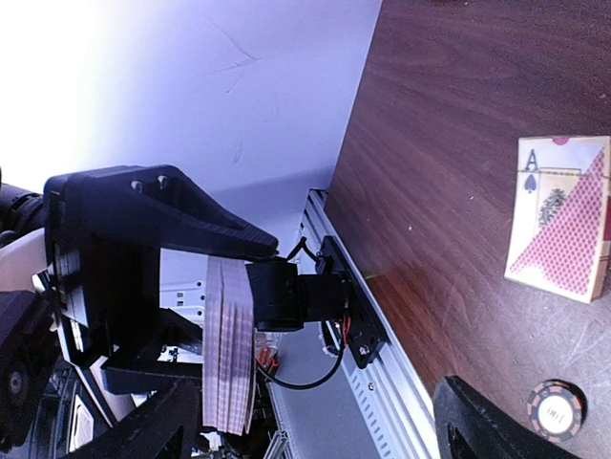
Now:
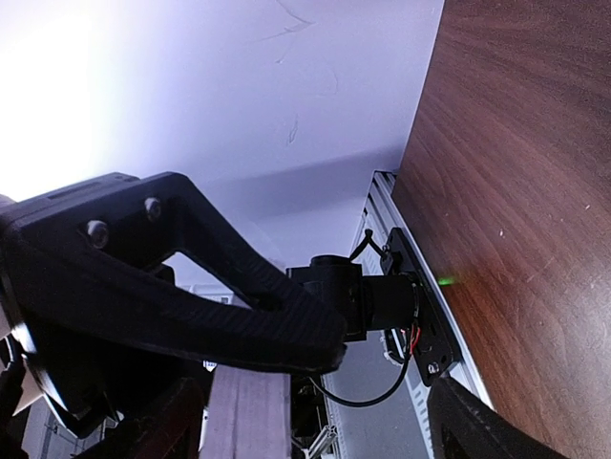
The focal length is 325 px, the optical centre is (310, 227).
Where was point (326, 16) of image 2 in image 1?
[271, 53]
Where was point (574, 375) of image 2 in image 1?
[476, 331]
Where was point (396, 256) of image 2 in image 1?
[328, 260]
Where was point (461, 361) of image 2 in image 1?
[387, 341]
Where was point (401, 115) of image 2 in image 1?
[333, 139]
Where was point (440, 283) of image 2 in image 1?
[366, 278]
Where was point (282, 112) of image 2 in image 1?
[229, 136]
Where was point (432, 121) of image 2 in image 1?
[357, 144]
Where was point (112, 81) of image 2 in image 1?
[81, 101]
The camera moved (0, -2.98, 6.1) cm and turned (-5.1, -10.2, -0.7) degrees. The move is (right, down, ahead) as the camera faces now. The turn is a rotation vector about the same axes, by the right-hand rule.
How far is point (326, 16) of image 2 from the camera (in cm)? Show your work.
Same point in image 1: (271, 53)
Lens distortion: too large to triangulate
Estimated depth ~ 34.3 cm
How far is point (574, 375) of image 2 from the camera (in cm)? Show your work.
Same point in image 1: (476, 331)
Lens distortion: too large to triangulate
Estimated depth ~ 14.4 cm
